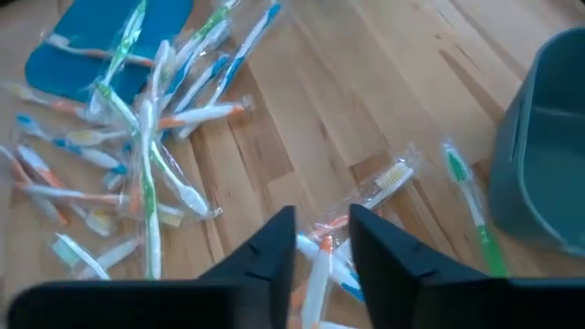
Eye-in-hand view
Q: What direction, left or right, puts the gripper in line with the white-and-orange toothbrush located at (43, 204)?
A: left
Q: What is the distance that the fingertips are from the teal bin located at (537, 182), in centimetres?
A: 22cm
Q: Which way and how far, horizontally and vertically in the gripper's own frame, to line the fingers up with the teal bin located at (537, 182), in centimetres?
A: 18cm right and 4cm down
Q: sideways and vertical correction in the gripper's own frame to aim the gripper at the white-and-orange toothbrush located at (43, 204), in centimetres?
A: 28cm left and 9cm down
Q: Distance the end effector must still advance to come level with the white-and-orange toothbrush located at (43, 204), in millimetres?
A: 173mm
